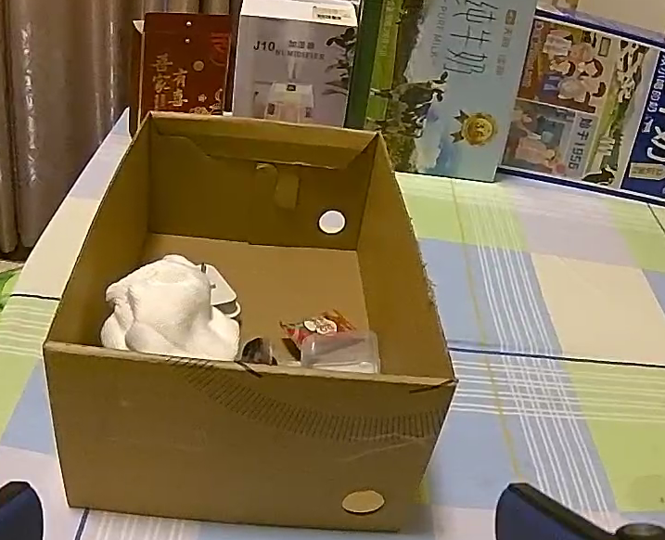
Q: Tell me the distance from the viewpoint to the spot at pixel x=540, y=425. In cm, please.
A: approx. 52 cm
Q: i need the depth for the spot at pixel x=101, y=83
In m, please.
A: approx. 1.69 m
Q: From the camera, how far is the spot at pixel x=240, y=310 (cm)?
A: approx. 58 cm
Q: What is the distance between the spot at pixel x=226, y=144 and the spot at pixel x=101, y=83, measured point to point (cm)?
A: approx. 125 cm
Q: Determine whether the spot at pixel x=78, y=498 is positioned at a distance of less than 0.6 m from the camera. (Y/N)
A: Y
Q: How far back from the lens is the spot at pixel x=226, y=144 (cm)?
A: approx. 61 cm
